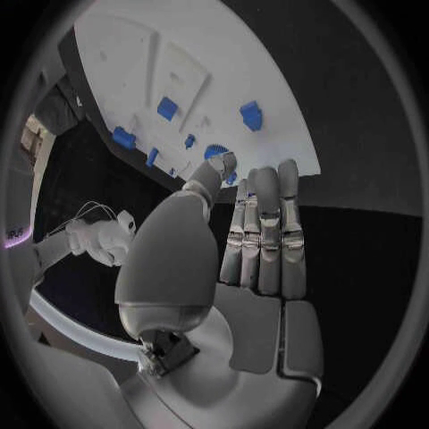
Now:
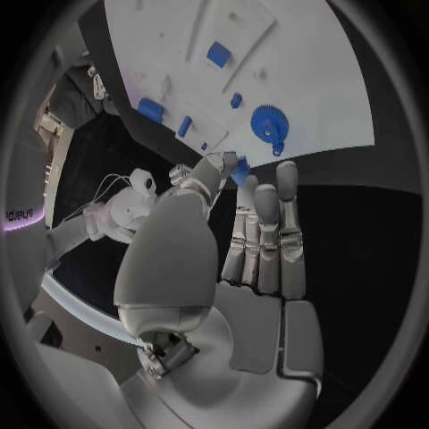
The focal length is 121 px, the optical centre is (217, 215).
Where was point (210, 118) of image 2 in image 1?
[173, 151]
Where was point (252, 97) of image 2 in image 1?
[203, 138]
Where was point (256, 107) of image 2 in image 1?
[207, 145]
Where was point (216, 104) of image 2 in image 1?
[176, 140]
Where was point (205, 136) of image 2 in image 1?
[171, 163]
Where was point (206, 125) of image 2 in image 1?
[171, 156]
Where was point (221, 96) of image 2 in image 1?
[178, 135]
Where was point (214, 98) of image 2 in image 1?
[174, 136]
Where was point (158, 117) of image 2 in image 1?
[132, 144]
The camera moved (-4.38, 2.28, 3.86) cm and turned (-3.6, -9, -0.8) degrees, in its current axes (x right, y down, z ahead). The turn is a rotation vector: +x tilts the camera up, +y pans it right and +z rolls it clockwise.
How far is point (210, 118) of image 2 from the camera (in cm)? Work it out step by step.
Same point in image 1: (173, 151)
Lens distortion: too large to triangulate
Depth ≈ 21.1 cm
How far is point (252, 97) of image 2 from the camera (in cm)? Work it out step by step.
Same point in image 1: (203, 138)
Lens distortion: too large to triangulate
Depth ≈ 13.8 cm
